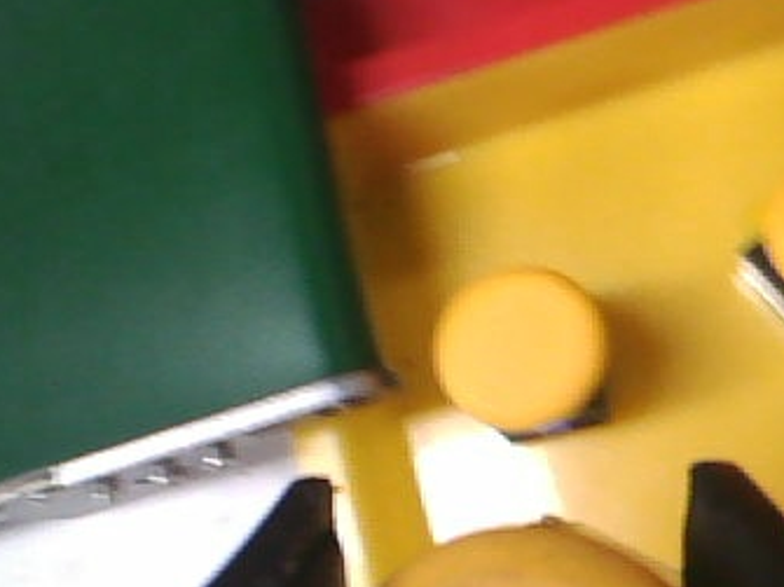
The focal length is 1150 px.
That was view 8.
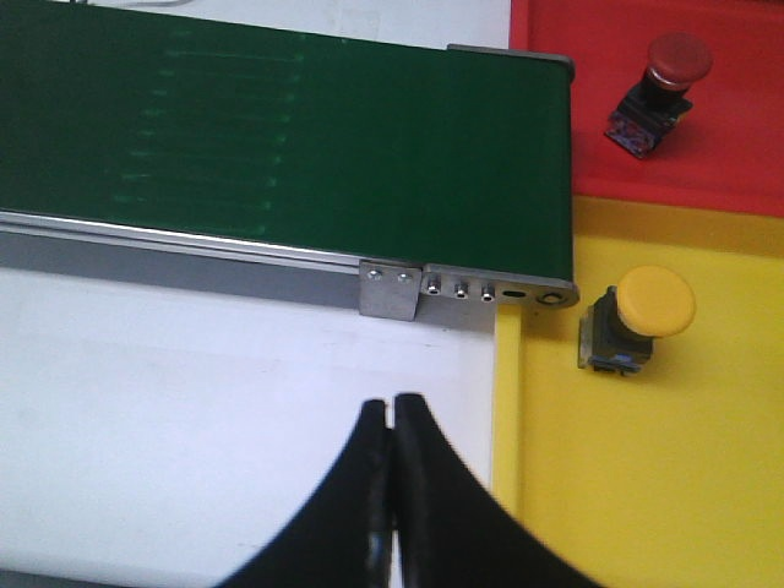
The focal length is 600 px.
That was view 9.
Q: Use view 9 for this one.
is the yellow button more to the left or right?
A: Right
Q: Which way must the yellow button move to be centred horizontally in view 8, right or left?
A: Left
